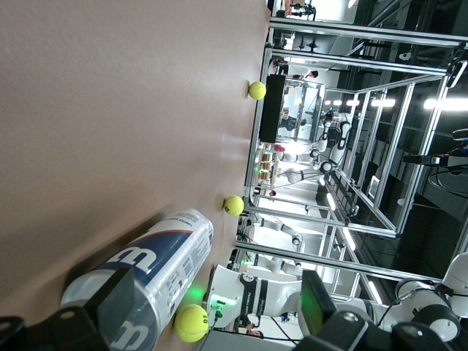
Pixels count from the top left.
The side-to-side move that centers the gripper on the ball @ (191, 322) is 7cm left.
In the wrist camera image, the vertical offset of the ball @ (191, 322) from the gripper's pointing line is 24cm down.
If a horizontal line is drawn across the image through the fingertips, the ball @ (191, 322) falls below it.
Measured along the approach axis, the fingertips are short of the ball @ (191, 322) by 34cm.
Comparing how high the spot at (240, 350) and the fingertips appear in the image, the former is lower.
